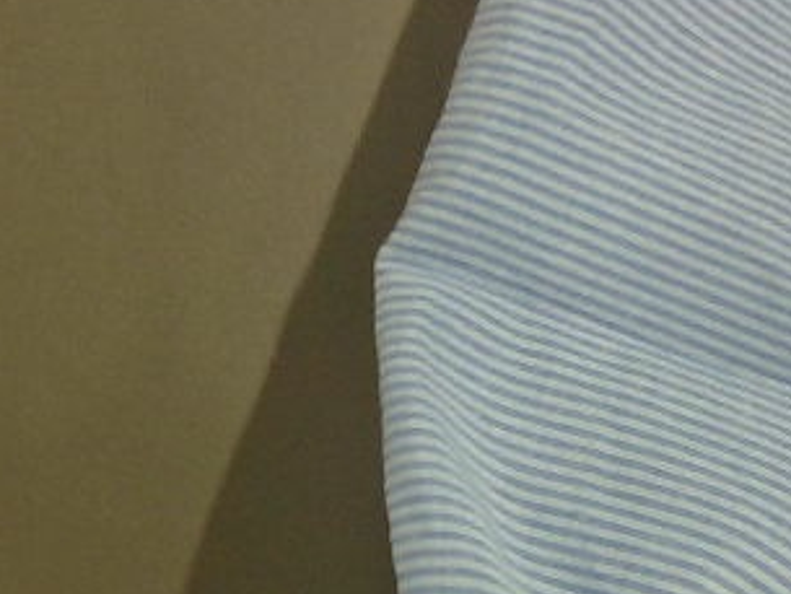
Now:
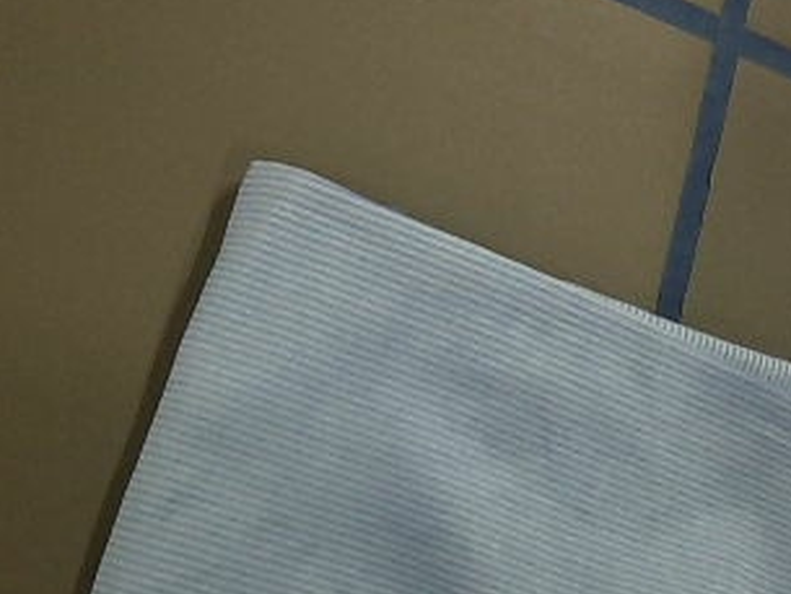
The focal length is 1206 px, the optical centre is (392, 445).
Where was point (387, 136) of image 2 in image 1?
out of view
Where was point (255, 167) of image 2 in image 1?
out of view
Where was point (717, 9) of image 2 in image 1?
out of view
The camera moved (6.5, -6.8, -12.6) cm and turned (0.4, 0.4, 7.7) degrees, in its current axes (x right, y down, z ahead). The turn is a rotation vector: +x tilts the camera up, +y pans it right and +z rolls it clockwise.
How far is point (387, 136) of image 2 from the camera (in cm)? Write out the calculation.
In image 1: out of view, so can't triangulate
Depth ~ 35.6 cm
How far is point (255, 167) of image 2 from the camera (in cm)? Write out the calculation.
In image 1: out of view, so can't triangulate
Depth ~ 33.6 cm
